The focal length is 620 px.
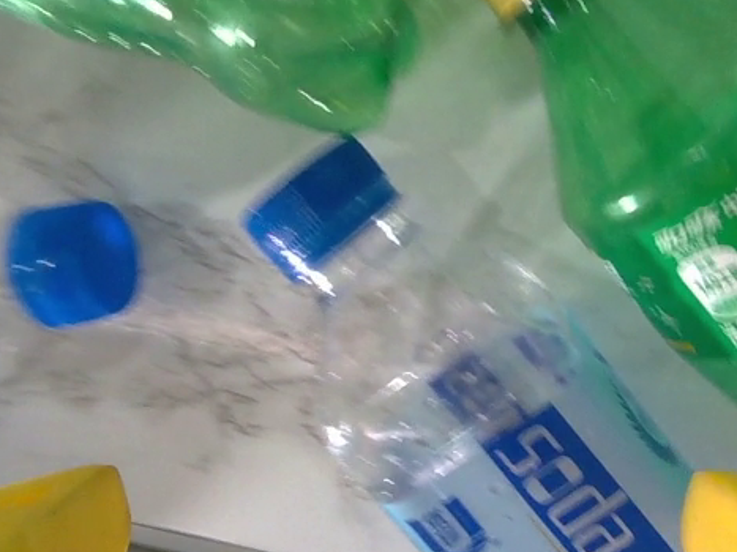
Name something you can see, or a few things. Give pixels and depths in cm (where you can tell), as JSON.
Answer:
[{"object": "clear soda water bottle", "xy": [529, 478]}, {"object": "green yellow-capped bottle", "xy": [718, 194], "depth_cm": 9.9}]

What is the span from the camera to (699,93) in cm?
10.0

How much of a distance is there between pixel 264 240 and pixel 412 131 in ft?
0.176

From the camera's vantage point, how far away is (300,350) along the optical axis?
0.180 m

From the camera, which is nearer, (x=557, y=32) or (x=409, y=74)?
(x=557, y=32)

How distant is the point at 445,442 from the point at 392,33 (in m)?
0.084

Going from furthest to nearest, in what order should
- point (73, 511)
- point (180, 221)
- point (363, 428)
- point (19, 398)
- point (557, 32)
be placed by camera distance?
point (19, 398), point (180, 221), point (363, 428), point (557, 32), point (73, 511)

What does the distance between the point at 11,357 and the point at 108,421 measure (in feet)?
0.116

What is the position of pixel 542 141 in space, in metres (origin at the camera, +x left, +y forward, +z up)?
(-0.044, 0.156, 0.034)

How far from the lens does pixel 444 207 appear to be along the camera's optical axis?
16.4 cm

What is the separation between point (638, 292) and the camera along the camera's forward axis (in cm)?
11.8

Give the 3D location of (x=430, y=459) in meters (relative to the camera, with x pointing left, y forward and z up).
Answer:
(-0.013, 0.127, -0.037)

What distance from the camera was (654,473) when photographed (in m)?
0.118

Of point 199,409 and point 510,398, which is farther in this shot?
point 199,409

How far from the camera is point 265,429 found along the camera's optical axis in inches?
7.40

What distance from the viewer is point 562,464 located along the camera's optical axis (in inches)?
4.62

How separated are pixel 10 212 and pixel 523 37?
0.151 meters

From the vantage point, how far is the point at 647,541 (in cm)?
11.7
